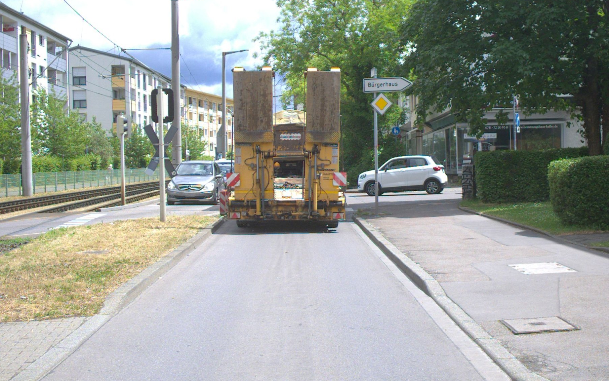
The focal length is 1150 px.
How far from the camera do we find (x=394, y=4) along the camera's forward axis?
195 ft

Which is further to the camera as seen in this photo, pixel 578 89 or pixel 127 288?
pixel 578 89

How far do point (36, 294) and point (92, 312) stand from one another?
1.32 metres

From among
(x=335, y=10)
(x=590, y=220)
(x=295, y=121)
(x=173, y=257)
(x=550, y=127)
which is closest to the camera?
(x=173, y=257)

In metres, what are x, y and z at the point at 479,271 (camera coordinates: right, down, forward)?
(2.20, 1.02, 14.51)

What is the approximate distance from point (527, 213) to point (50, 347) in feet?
57.1

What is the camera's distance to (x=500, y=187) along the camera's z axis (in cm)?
3150

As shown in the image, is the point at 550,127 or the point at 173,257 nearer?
the point at 173,257

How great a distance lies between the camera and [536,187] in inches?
1236

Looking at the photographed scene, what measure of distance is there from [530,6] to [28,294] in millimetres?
20903

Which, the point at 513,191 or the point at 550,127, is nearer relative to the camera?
the point at 513,191

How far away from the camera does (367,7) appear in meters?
60.8

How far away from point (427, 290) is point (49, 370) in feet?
20.0

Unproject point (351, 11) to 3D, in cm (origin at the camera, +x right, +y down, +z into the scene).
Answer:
(235, -896, 5796)

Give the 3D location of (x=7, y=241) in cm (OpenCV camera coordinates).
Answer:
(-572, 97, 2216)

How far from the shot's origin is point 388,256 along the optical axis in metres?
18.3

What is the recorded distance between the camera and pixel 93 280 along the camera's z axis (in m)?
13.6

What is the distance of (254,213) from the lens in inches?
964

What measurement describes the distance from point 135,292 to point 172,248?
20.2 ft

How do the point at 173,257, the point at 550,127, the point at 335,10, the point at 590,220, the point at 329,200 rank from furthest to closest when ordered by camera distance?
the point at 550,127 > the point at 335,10 > the point at 329,200 > the point at 590,220 > the point at 173,257

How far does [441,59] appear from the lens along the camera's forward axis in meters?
31.1

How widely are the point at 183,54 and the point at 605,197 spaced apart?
1528 inches

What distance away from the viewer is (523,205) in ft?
90.2
